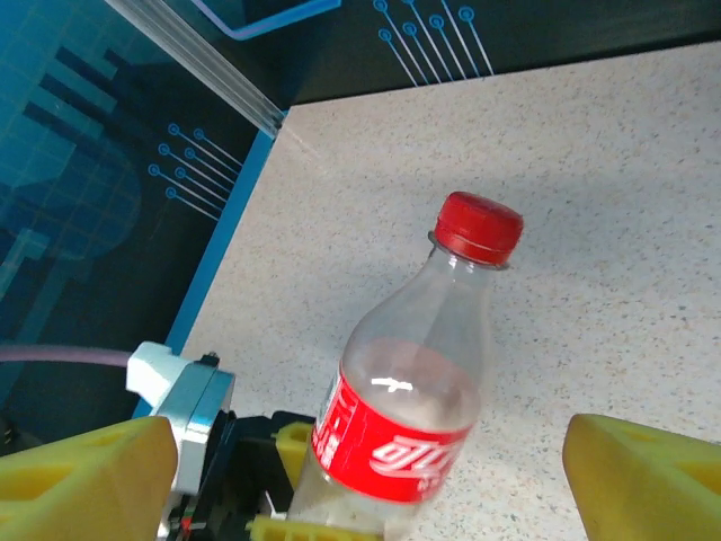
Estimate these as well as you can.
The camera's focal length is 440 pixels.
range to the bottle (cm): 17
